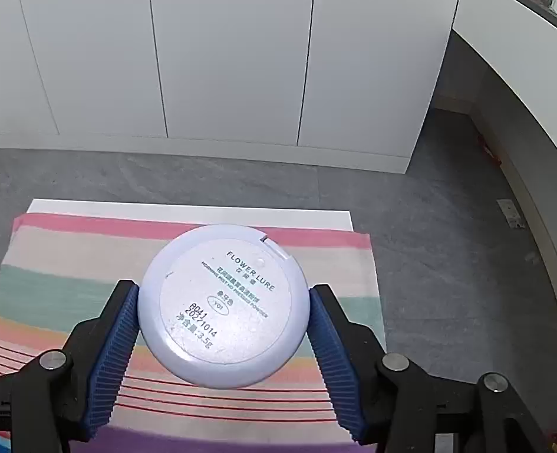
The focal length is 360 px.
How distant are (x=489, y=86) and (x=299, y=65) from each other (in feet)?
3.781

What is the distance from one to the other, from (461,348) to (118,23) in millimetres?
1388

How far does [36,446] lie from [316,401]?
0.391m

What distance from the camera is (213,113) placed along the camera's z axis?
45.93 inches

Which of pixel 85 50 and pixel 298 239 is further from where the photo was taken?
pixel 85 50

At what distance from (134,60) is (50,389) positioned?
3.826 feet

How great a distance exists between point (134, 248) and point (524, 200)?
1.496 metres

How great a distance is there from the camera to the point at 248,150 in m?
1.286

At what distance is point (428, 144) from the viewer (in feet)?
4.936

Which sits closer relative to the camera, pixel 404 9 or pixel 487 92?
pixel 404 9

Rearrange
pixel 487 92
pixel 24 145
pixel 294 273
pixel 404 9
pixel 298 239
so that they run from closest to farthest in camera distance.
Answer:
1. pixel 294 273
2. pixel 298 239
3. pixel 404 9
4. pixel 24 145
5. pixel 487 92

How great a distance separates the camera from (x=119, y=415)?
1.133 feet

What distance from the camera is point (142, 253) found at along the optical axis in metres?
0.491

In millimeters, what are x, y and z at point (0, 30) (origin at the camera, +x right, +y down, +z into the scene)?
(-941, -677, 845)

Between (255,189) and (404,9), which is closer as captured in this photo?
(404,9)

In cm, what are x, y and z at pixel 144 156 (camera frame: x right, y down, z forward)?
(-50.2, -26.5, 129.1)

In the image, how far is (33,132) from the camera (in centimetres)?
120.3

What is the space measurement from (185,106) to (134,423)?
1024 millimetres

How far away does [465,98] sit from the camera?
5.511 ft

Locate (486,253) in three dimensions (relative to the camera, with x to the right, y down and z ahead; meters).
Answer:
(0.742, 0.108, 1.138)

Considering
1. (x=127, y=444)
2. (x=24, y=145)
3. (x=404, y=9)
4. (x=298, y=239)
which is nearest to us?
(x=127, y=444)

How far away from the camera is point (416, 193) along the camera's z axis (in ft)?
4.234

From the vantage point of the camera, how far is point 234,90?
3.606ft
